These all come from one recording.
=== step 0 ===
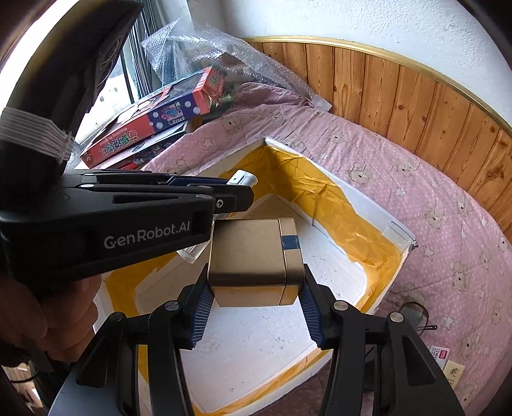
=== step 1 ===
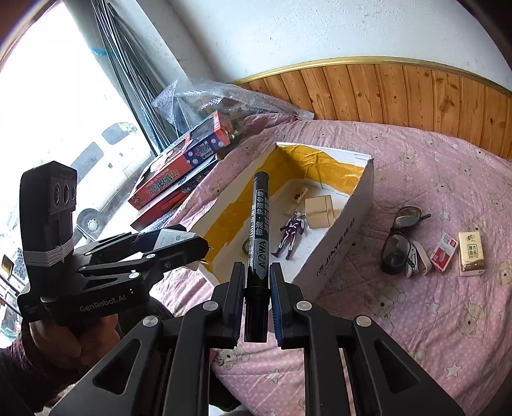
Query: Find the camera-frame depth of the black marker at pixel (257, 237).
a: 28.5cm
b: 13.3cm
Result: b: 13.3cm
